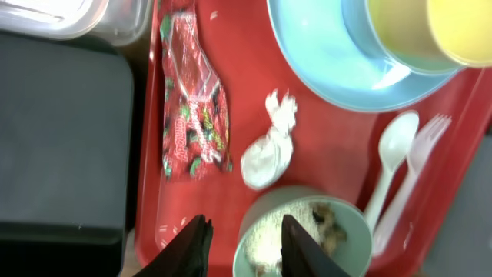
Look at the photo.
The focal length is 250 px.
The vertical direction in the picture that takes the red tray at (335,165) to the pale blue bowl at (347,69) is up.
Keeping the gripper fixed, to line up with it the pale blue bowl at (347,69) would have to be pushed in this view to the left.
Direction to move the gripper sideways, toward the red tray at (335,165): right.
